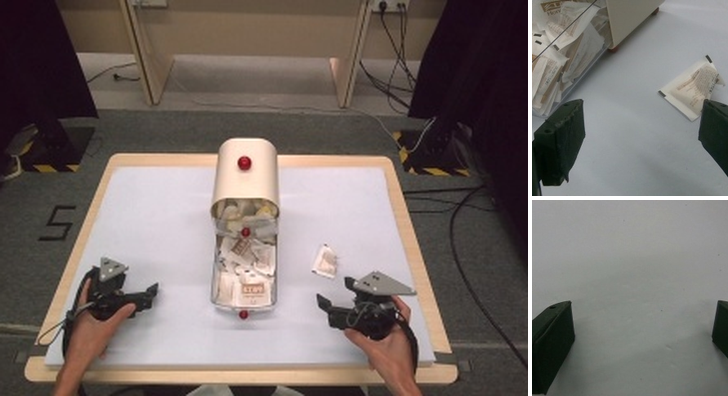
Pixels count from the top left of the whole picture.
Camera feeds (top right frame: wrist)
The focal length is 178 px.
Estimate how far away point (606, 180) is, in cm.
14.0
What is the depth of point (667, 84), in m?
0.199
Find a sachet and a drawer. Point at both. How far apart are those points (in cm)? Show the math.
Sachet: at (691, 87), depth ≈ 18.5 cm
Drawer: at (534, 52), depth ≈ 18.2 cm
Offset across the image ≈ 16.7 cm
Depth offset = 18.5 − 18.2 = 0.3 cm
Straight-line distance = √(offset across the image² + depth offset²) = √(16.7² + 0.3²) = 16.7 cm
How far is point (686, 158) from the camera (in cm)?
14.5
